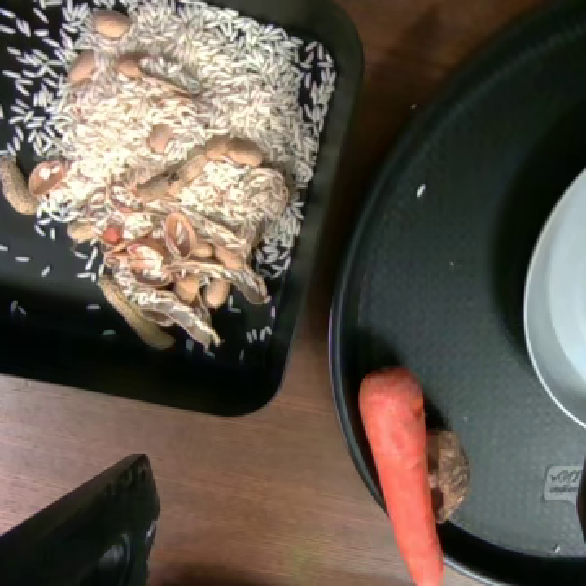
Please estimate the fingertips' distance from the carrot. Report lengths in cm. Leave out the unit.
18.4
How distant is the brown scrap from the gripper fingertips, in cm? Leave out the unit.
20.1
How much left-right adjustment before the fingers are lined up with the food scraps, in cm?
left by 9.5
wrist view, how much up or down to line the jaws with the food scraps, in cm?
up by 1.4
How far forward along the gripper's axis does the food scraps sit relative to the gripper's fingertips, in cm? Leave out the unit.
16.4
